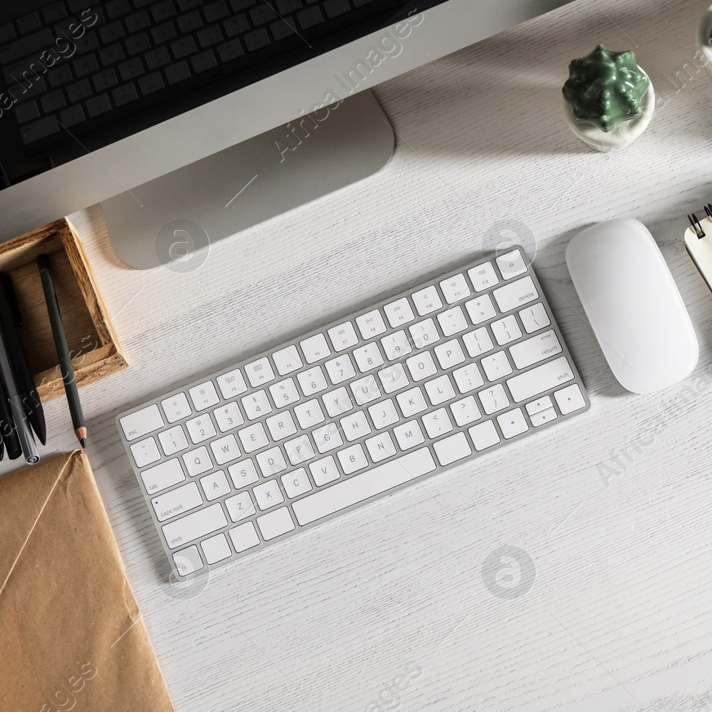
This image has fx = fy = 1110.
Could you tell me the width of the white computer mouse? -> 5.8 cm
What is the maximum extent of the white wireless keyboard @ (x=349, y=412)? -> 28.6 cm
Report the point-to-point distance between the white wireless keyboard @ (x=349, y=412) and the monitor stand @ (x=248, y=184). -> 17.0 cm
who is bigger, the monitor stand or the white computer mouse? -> The monitor stand
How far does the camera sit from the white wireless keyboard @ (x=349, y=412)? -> 71.3 cm
